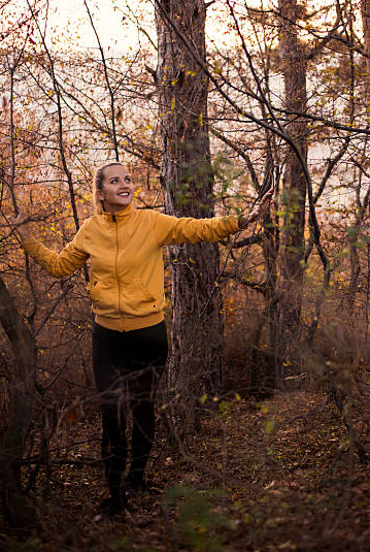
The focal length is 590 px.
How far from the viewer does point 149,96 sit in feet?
21.5

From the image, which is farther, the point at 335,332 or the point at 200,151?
the point at 200,151

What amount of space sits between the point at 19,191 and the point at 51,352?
3068 mm

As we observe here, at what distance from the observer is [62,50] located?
28.4ft

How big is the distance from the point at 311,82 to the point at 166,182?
3230 millimetres

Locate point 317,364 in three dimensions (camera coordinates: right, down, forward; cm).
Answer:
(73, 49, 322)

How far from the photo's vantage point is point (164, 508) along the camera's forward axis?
9.93ft

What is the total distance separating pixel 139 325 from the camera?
3735 mm

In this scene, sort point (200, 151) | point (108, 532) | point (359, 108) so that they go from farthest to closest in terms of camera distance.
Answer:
point (359, 108) > point (200, 151) > point (108, 532)

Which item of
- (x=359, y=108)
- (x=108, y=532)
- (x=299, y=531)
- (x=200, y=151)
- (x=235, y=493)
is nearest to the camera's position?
(x=299, y=531)

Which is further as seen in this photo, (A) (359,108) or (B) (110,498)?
(A) (359,108)

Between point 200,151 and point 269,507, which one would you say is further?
point 200,151

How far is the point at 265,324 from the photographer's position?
15.7 feet

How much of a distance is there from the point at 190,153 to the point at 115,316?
2.48 metres

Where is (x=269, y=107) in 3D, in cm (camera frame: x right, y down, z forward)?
(55, -110, 382)

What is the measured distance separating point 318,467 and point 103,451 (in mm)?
1490

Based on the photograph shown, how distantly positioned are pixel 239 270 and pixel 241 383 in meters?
3.51

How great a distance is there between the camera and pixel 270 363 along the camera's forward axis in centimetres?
880

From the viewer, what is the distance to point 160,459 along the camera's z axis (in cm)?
471

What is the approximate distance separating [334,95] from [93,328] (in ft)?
13.2

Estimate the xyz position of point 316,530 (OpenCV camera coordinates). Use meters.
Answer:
(0.60, 1.15, 2.64)

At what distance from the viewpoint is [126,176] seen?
396 centimetres

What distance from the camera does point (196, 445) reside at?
16.9 ft
